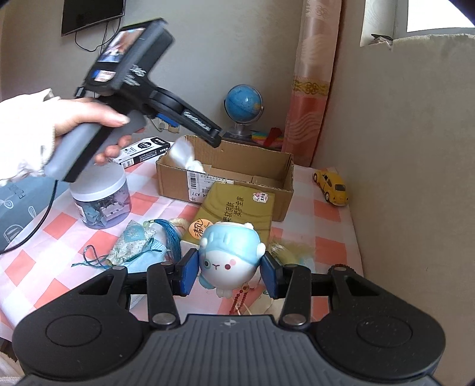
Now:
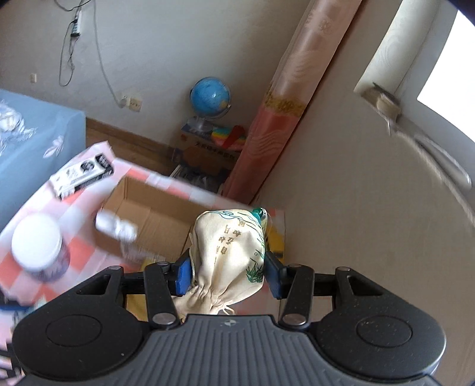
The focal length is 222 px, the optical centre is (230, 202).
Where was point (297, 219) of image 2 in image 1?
[349, 161]
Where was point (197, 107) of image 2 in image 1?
[234, 114]
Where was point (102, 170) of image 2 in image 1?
[160, 146]
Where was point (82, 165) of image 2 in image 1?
[138, 145]
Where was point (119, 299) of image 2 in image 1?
on the gripper
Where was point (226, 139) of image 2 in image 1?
[265, 139]
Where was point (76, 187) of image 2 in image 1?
[135, 158]
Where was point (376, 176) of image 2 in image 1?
[395, 78]
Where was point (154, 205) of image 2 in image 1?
[215, 160]
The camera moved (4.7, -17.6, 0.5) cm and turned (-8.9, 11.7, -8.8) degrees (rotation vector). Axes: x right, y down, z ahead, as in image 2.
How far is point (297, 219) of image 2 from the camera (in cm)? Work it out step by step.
Match in image 1: (349, 161)
Lens distortion: too large to triangulate
Depth by eye ~ 50.0 cm
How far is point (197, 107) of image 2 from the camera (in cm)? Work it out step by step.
Match in image 1: (234, 114)
Lens distortion: too large to triangulate
Depth by eye ~ 100.4 cm
